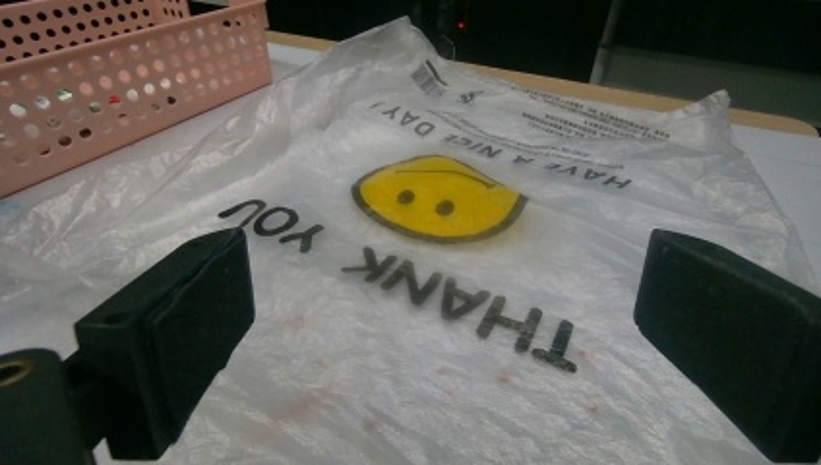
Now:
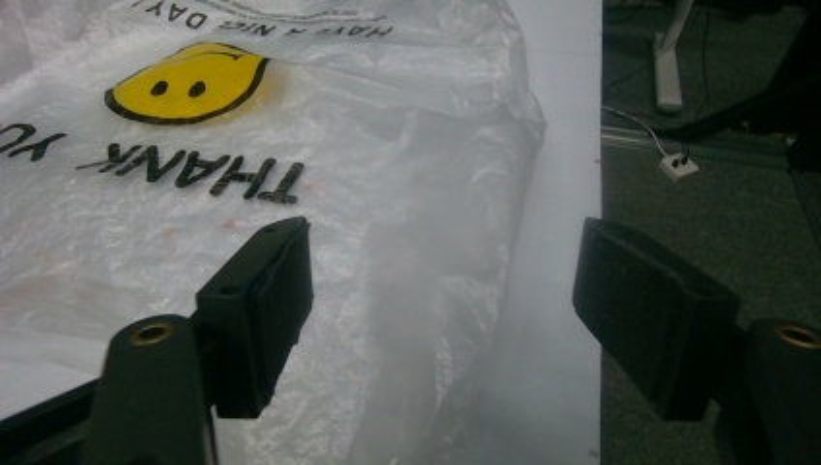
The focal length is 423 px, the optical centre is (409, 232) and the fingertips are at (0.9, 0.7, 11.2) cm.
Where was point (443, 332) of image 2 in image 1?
out of view
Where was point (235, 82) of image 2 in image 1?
[488, 211]
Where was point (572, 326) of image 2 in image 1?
out of view
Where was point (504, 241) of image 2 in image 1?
out of view
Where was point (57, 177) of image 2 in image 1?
[327, 276]
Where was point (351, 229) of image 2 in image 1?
[648, 426]
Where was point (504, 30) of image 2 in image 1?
[778, 218]
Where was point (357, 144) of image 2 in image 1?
[629, 315]
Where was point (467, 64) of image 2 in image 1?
[732, 245]
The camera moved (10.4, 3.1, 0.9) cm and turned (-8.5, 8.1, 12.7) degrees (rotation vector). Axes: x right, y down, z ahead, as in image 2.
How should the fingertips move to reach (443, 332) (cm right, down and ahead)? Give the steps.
In image 1: out of view, so can't triangulate
Estimated depth ≈ 14.0 cm
Right of the camera = (x - centre x) × depth / focal length = (443 - 409) × 14.0 / 423 = 1.1 cm
Down from the camera = (y - centre y) × depth / focal length = (332 - 232) × 14.0 / 423 = 3.3 cm
Offset = (right, down, depth) - fingertips = (1.1, 3.3, 14.0) - (0.9, 0.7, 11.2) = (0.2, 2.6, 2.8) cm
If I closed now, would that point be between the fingertips? no
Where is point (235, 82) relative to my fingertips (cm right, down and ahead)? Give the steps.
In image 1: (488, 211)
Lens distortion: small
Without the rotation = (488, 211) rotated by (8.5, -8.1, -12.7) degrees = (415, 138)
Parallax in x = 415 - 235 = 180 px
Pixels from centre = 415 - 409 = 6 px
Depth = (focal length × move right - pixels from centre × move ahead) / parallax = (423 × 10.4 - 6 × 0.9) / 180 = (4399.2 - 5.4) / 180 = 4393.8 / 180 = 24.4 cm
Right of the camera ≈ -10.2 cm
Down from the camera ≈ -8.7 cm
Offset = (right, down, depth) - fingertips = (-10.2, -8.7, 24.4) - (0.9, 0.7, 11.2) = (-11.1, -9.4, 13.2) cm
If I closed now, would that point be between the fingertips? no
